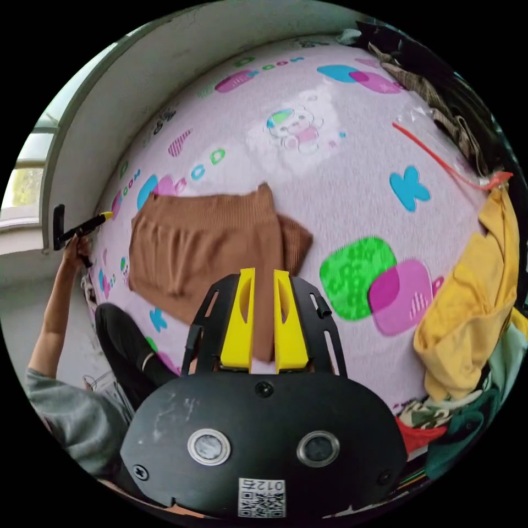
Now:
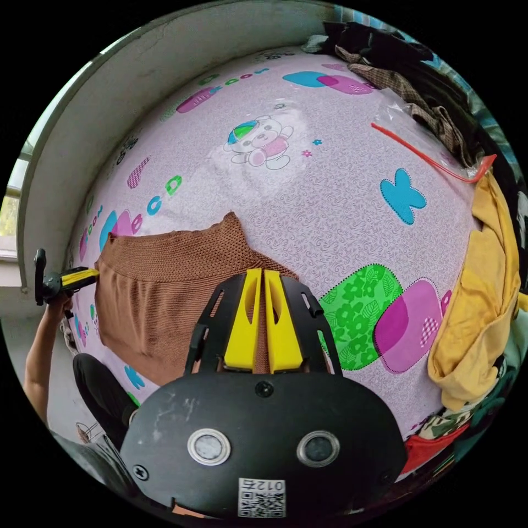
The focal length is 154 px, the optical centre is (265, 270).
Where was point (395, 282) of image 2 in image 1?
[391, 255]
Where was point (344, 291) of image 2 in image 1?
[348, 252]
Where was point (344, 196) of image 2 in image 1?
[357, 180]
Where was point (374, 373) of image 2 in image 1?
[365, 328]
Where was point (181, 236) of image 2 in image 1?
[223, 198]
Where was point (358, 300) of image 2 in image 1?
[359, 262]
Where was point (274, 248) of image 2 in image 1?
[298, 214]
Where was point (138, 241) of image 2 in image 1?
[182, 200]
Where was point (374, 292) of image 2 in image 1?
[372, 259]
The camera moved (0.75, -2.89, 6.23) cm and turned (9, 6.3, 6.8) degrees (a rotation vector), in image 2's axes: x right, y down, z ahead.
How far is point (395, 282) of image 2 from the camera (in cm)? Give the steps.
Same point in image 1: (391, 255)
Lens distortion: too large to triangulate
Depth: about 15.1 cm
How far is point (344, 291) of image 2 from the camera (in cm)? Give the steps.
Same point in image 1: (348, 252)
Lens distortion: too large to triangulate
Depth: about 16.5 cm
